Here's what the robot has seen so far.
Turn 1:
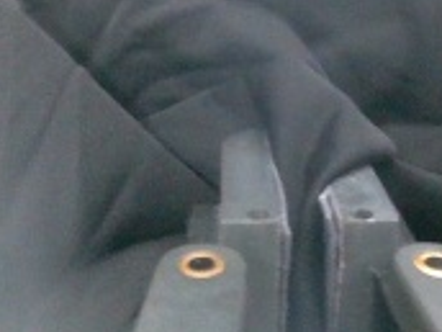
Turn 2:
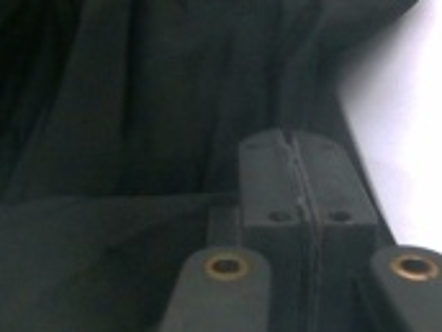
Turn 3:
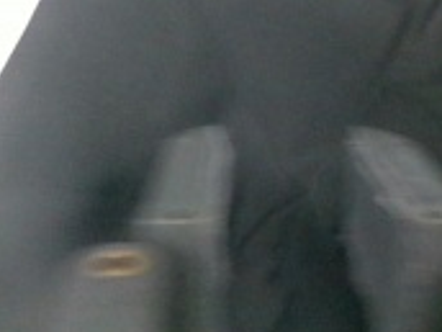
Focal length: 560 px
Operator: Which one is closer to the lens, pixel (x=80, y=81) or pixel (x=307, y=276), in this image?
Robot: Pixel (x=307, y=276).
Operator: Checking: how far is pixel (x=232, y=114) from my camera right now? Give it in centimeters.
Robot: 15.3 cm.
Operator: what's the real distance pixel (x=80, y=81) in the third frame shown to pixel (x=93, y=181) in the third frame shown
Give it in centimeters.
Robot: 3.0 cm.
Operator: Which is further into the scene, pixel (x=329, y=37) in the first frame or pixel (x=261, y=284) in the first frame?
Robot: Pixel (x=329, y=37) in the first frame.
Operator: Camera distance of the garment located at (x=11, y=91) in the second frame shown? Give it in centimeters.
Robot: 15.8 cm.
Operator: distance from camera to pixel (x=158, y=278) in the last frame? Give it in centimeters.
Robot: 6.8 cm.
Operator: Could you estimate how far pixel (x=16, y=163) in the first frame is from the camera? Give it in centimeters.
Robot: 15.3 cm.
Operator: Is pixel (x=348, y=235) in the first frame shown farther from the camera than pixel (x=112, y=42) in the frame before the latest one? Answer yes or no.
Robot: No.
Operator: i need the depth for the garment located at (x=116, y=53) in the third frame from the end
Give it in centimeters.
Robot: 17.0 cm.
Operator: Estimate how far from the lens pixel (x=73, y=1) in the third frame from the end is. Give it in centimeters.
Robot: 17.6 cm.
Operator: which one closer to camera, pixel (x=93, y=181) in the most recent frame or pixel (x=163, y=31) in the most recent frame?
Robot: Pixel (x=93, y=181) in the most recent frame.
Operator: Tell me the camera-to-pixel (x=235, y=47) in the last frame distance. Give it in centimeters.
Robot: 16.0 cm.
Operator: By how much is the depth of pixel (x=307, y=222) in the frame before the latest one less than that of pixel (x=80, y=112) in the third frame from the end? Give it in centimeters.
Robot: 8.0 cm.
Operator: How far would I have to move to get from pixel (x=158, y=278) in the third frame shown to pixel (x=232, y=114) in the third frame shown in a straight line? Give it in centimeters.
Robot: 9.0 cm.
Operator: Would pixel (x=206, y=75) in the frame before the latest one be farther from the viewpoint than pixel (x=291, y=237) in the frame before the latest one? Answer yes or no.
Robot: Yes.
